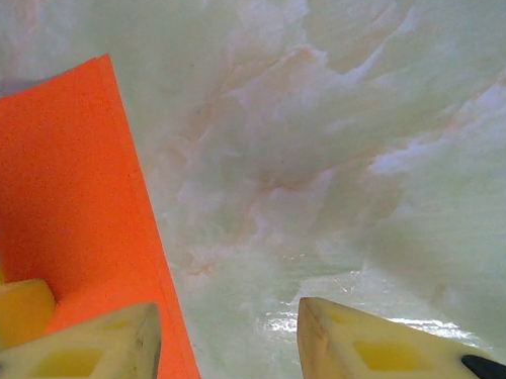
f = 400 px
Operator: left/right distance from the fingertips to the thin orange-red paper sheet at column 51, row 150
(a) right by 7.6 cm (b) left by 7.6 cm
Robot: b
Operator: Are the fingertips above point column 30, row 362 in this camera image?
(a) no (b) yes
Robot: b
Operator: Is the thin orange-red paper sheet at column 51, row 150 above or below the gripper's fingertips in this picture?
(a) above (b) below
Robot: a
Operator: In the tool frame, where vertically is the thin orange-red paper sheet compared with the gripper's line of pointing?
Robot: Up by 0.6 cm
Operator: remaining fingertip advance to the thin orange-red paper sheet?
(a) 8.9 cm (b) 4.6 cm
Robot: a
